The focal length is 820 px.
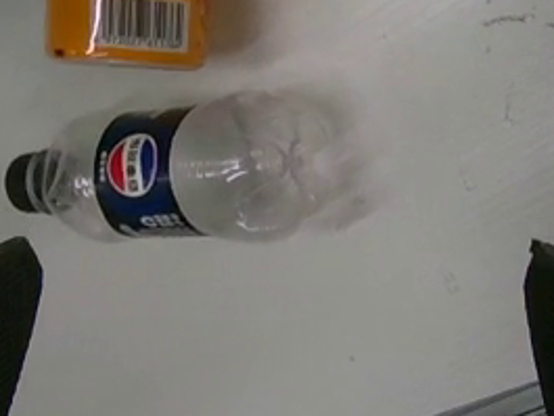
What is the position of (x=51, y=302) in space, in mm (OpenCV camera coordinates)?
(-126, 52, 469)

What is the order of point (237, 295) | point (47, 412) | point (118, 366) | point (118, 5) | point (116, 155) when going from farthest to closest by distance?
1. point (47, 412)
2. point (118, 366)
3. point (237, 295)
4. point (116, 155)
5. point (118, 5)

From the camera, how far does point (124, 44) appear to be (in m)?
0.302

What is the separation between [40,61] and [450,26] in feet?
0.682

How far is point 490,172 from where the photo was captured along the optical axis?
33.0 centimetres

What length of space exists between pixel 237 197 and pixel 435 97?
3.53 inches

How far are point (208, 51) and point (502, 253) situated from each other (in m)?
0.156

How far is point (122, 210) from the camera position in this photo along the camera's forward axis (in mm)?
344

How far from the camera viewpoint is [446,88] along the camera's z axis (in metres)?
0.325

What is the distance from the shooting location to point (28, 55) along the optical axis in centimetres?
41.1

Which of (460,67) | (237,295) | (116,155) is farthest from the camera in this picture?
(237,295)

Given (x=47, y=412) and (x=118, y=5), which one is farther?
(x=47, y=412)

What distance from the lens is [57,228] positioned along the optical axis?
0.446 meters

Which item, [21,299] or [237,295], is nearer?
[21,299]

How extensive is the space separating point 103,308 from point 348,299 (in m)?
0.146

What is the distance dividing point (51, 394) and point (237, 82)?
24.3 cm

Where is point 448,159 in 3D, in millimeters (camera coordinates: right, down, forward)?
(71, -20, 336)

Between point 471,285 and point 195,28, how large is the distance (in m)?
0.159

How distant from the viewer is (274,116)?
1.063 ft

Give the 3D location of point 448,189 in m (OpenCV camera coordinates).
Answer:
(0.072, -0.008, 0.340)

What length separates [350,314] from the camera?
1.265 feet

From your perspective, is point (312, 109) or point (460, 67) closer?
point (460, 67)

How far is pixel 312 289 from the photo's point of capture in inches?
15.33
